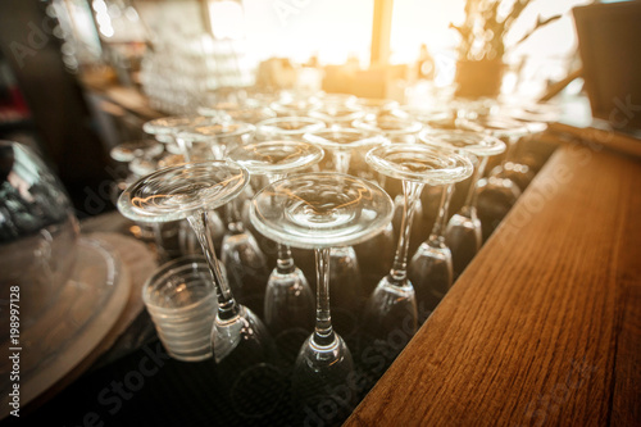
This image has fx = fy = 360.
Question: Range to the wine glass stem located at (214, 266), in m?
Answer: 0.235 meters

